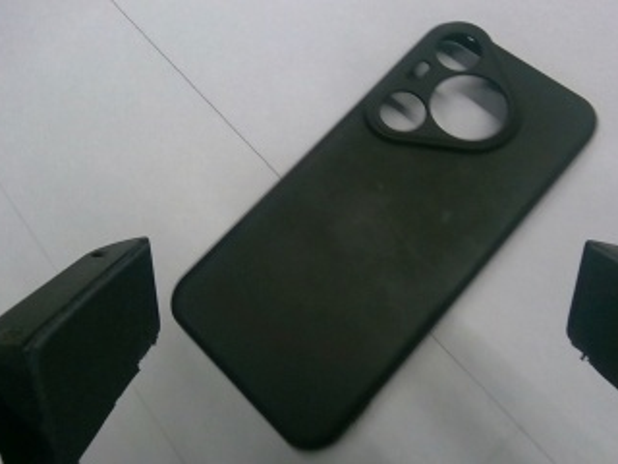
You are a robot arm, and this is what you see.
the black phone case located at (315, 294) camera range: 5.7 inches
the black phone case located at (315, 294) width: 3.0 inches
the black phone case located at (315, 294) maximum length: 6.5 inches
